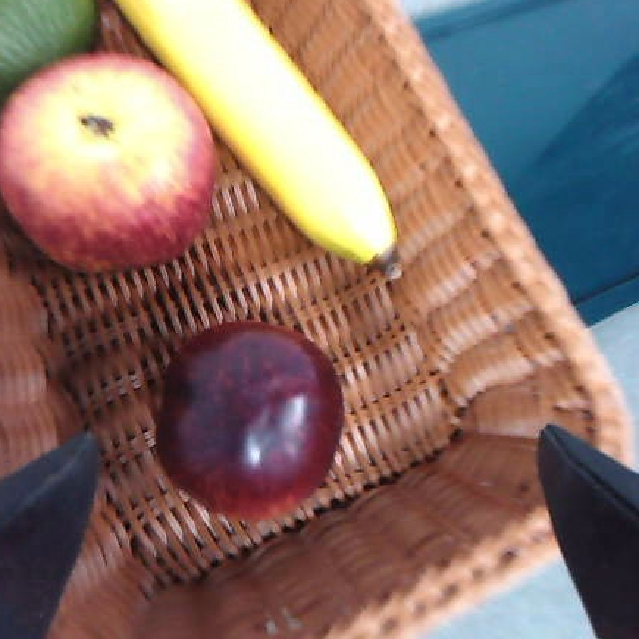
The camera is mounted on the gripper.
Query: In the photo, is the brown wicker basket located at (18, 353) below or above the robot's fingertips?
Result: Above
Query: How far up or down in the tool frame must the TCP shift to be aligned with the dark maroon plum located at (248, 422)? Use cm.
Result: 3.0 down
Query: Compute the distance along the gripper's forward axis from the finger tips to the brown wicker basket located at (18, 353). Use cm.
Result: 9.8
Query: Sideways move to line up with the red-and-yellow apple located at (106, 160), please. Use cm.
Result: 6.5 to the left
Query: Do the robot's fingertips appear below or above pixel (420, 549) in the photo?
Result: Above
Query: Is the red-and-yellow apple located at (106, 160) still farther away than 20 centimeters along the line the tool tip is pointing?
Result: No
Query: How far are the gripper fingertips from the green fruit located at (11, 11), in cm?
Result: 19.2
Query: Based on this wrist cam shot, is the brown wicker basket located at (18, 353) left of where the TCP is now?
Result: Yes
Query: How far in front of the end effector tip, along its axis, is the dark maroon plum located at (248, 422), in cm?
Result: 5.7
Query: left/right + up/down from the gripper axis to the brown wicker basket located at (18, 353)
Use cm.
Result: 10.3 to the left, 2.8 down
